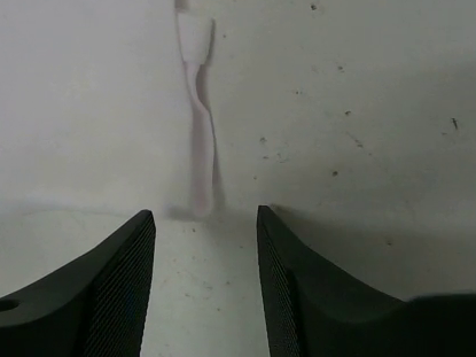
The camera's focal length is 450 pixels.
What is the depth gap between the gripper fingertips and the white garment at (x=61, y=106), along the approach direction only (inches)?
Approximately 3.6in.
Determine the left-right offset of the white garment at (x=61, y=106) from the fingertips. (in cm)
7.7cm to the left.
